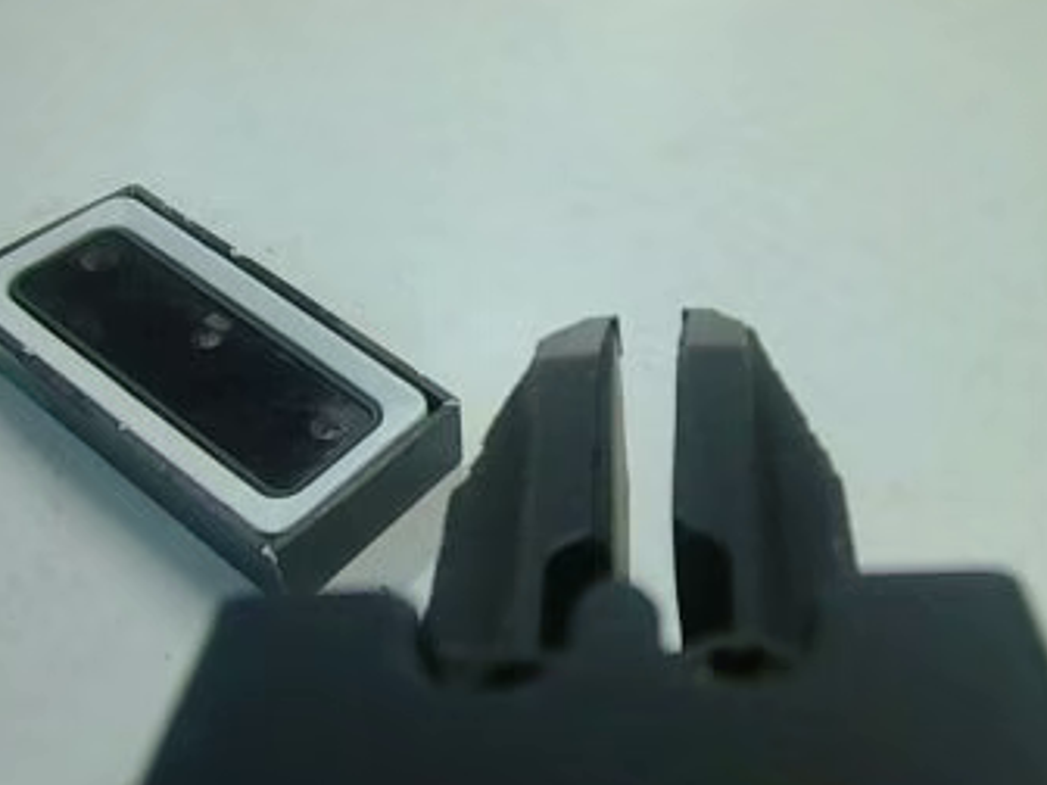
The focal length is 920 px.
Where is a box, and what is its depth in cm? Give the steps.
Pixel: (119, 462)
Opposite edges: (120, 471), (278, 278)
Size in pixels = √((278 − 120)² + (471 − 278)²) = 249 px
Real size ≈ 5.2 cm
Distance from the camera = focal length × real size ÷ size in pixels = 920 × 5.2 ÷ 249 = 19.2 cm
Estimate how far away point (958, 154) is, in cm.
32.3
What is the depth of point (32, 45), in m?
0.300
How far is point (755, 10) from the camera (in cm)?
37.8
